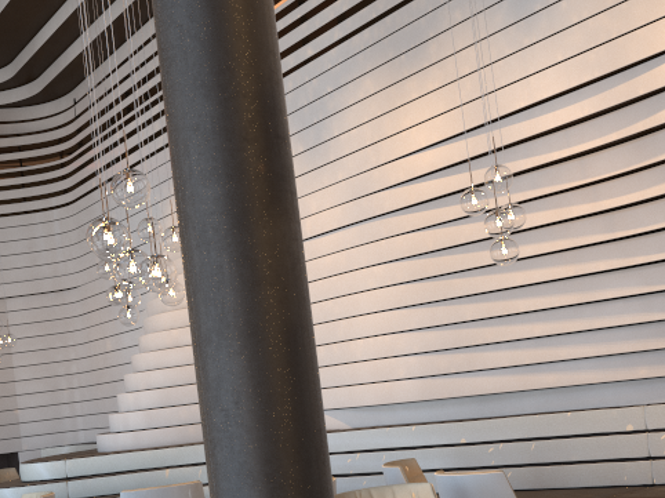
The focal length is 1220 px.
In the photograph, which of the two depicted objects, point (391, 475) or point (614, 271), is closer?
point (391, 475)

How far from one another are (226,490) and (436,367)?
5595 mm

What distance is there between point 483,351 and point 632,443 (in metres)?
1.26

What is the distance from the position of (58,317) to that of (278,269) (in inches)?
488

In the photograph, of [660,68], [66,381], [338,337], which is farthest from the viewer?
[66,381]

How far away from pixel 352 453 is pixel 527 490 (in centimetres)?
157

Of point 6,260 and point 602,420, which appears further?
point 6,260

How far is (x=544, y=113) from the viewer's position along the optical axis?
25.2 ft

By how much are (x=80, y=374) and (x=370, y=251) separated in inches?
276

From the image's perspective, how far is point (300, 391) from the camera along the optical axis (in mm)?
3568

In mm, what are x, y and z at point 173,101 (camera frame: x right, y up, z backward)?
(-481, 443, -3684)

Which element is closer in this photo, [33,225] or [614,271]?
[614,271]

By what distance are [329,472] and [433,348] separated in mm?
5435

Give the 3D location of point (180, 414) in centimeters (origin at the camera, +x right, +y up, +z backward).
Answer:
(-139, -151, -1097)

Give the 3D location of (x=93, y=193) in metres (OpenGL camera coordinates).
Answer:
(-2.89, 0.66, -14.67)

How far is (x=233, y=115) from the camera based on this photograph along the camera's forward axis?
3610 millimetres

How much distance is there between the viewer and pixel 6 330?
15519 mm

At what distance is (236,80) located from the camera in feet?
11.9

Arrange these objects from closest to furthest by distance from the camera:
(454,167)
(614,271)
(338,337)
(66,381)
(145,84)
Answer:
1. (614,271)
2. (454,167)
3. (338,337)
4. (145,84)
5. (66,381)

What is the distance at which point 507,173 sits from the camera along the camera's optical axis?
23.3 ft

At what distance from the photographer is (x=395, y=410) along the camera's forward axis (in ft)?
31.2

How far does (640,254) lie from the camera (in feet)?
25.0

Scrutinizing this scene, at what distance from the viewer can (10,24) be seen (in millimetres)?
13889
